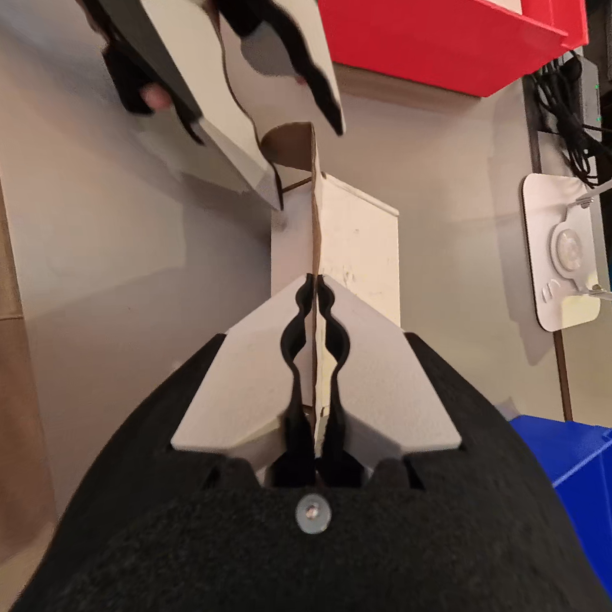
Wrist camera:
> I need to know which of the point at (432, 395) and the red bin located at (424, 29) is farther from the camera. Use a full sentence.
Between the red bin located at (424, 29) and the point at (432, 395), the one that lies farther from the camera is the red bin located at (424, 29).
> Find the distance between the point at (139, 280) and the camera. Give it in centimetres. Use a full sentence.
The estimated depth of the point at (139, 280) from the camera is 22.9 centimetres.
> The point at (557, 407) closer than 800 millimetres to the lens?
Yes.
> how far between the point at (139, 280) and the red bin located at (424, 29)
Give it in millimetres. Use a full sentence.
A string stretched from the point at (139, 280) to the red bin located at (424, 29) would measure 319 millimetres.
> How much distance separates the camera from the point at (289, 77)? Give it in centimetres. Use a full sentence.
In camera coordinates, the point at (289, 77) has a depth of 28.1 centimetres.
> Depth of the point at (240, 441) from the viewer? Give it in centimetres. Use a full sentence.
The depth of the point at (240, 441) is 6.5 centimetres.
